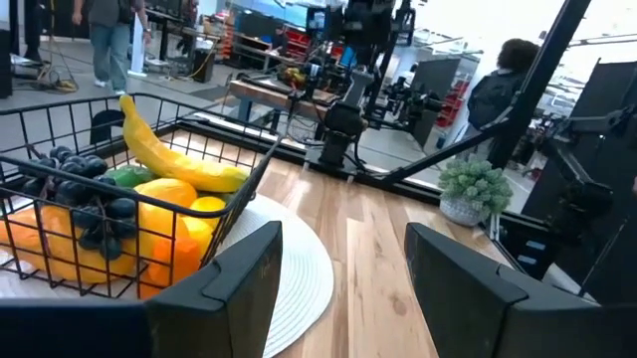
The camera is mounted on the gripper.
<question>700 centimetres: is the surface at (164, 57) farther than that from the camera?</question>
<answer>no</answer>
<question>Camera-to-surface at (254, 47) range? (in cm) Roughly is fine. Number only.</question>
<answer>440</answer>
<question>Estimate depth: the surface at (260, 328). (in cm) Roughly is fine. Number only.</question>
<answer>8</answer>
<question>Tell me the distance from the viewpoint to the surface at (198, 273). (in cm) Roughly is fine. Number only.</question>
<answer>7</answer>
<question>At what distance from the camera does the surface at (202, 216) appear? (in cm) Roughly is fine. Number only.</question>
<answer>22</answer>
